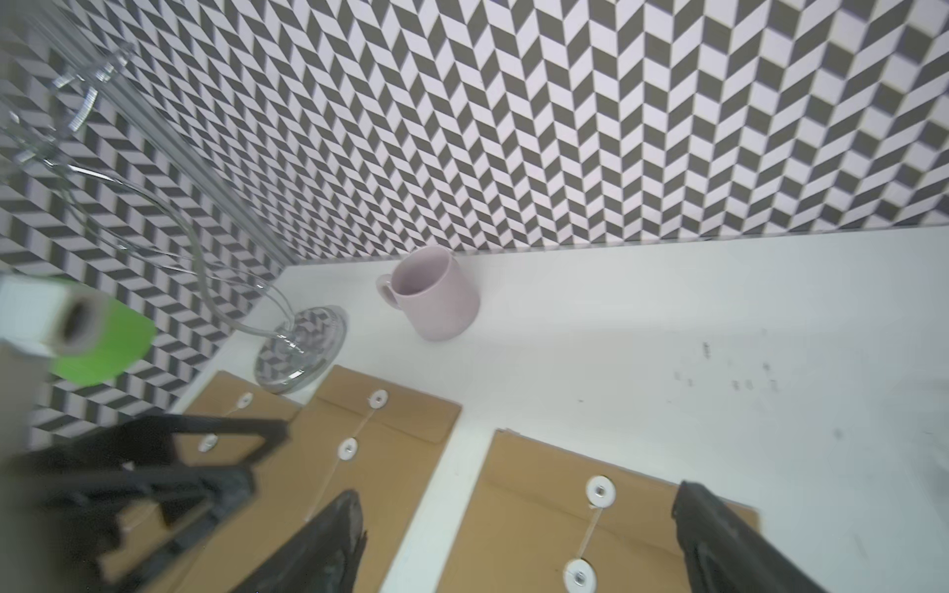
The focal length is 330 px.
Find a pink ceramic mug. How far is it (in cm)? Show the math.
Pixel: (443, 312)
Endpoints: (405, 259), (460, 332)
Span in the image = sqrt((460 - 405)**2 + (332 - 259)**2) = 91 px
True span ~ 12.8 cm
Distance = focal length * true span / span in the image = 330 * 12.8 / 91 = 46.4 cm
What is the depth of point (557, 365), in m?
0.38
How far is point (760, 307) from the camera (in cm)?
35.7
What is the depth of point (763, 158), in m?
0.36
